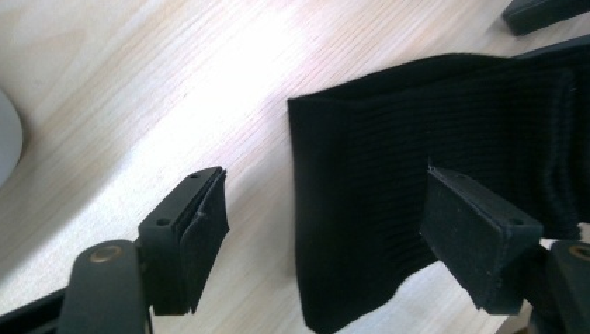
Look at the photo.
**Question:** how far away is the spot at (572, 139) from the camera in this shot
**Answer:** 4.3 in

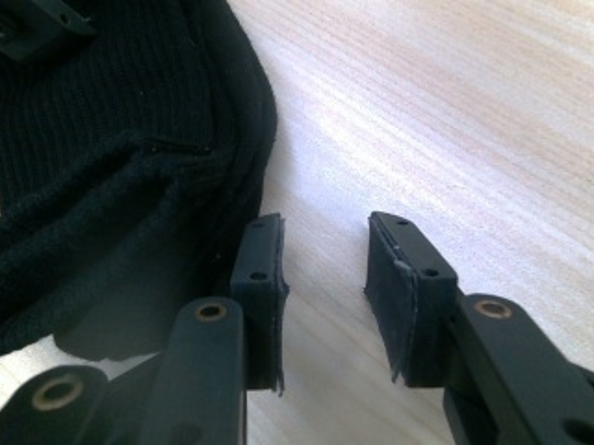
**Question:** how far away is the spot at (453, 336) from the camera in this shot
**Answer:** 2.8 in

